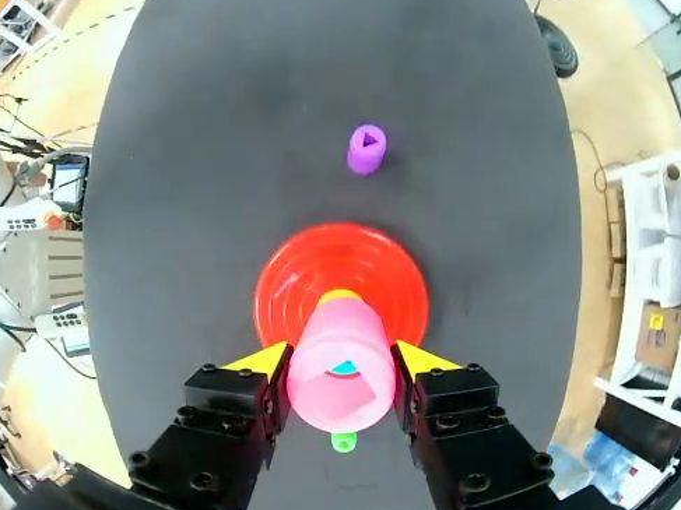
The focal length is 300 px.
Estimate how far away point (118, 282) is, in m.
0.284
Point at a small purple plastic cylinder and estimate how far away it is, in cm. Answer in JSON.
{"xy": [367, 144], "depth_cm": 26.0}
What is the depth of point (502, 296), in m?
0.296
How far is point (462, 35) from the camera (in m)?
0.309
